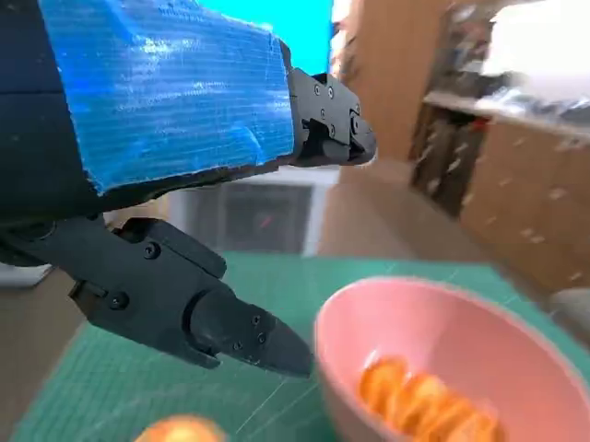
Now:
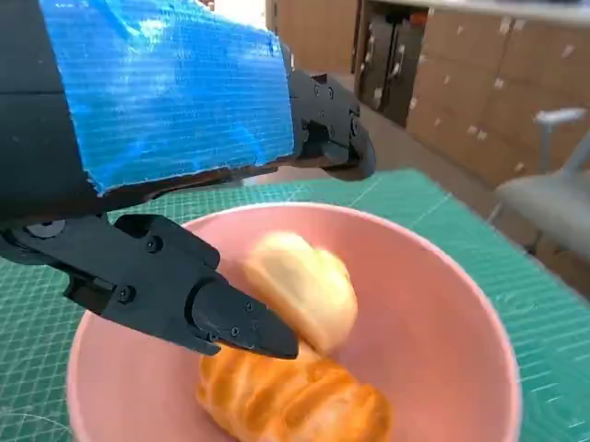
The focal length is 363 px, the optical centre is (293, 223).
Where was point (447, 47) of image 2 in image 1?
[506, 154]
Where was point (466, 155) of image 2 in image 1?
[518, 256]
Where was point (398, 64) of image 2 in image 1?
[459, 160]
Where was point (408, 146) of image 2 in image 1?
[459, 239]
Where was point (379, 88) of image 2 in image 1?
[437, 178]
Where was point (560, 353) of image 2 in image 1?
out of view
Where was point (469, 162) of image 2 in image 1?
[521, 263]
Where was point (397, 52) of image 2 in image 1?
[456, 150]
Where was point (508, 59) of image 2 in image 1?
[567, 173]
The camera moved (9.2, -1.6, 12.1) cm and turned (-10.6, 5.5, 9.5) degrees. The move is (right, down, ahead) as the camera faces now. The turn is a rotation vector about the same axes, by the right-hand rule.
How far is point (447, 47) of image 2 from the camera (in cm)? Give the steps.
In image 1: (506, 154)
Lens distortion: small
Corrected for the turn = (506, 154) rotated by (10.6, -5.5, -9.5) degrees = (453, 54)
Disparity in y = 54 − 47 = 7 px, too small to triangulate
Depth by eye ≈ 201.2 cm
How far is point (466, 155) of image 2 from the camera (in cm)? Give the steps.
In image 1: (518, 256)
Lens distortion: small
Corrected for the turn = (518, 256) rotated by (10.6, -5.5, -9.5) degrees = (471, 156)
Disparity in x = 471 − 466 = 5 px, too small to triangulate
Depth by eye ≈ 197.3 cm
